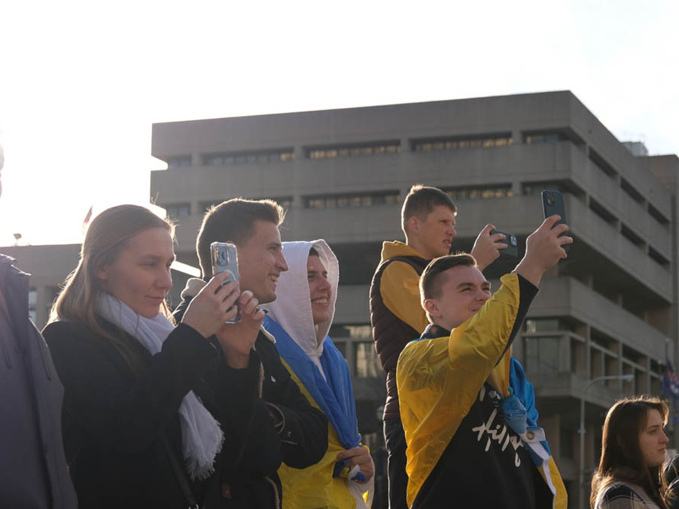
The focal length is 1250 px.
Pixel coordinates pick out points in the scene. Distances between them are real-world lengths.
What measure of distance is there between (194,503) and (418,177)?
63735mm

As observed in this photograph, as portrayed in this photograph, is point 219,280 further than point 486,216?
No

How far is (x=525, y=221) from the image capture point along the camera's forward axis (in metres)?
63.7

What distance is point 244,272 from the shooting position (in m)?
5.39

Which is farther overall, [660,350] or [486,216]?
[660,350]

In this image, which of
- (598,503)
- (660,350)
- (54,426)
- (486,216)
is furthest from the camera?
(660,350)

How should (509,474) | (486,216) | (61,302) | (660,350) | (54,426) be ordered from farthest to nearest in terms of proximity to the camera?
1. (660,350)
2. (486,216)
3. (509,474)
4. (61,302)
5. (54,426)

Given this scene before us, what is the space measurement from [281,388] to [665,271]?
2983 inches

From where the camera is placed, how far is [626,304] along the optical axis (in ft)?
258

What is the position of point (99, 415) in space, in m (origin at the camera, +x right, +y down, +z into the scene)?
(-0.77, 0.51, 4.01)

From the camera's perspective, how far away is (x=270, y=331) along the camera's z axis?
586 cm

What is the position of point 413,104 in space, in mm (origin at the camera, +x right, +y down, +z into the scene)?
(4019, -8169, 68278)

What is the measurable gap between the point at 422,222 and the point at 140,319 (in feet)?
10.3

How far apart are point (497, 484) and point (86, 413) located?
6.53ft

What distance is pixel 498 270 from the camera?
208 ft

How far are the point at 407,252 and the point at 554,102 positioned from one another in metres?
59.7

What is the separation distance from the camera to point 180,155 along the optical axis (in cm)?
7303

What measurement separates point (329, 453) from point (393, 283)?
1447 millimetres

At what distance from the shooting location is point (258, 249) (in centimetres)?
543

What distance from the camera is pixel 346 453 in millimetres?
5621

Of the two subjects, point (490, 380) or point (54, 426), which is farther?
point (490, 380)

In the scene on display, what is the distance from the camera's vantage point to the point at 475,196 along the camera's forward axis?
66.7m

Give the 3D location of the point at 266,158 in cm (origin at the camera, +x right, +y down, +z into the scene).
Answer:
(-418, -548, 7160)
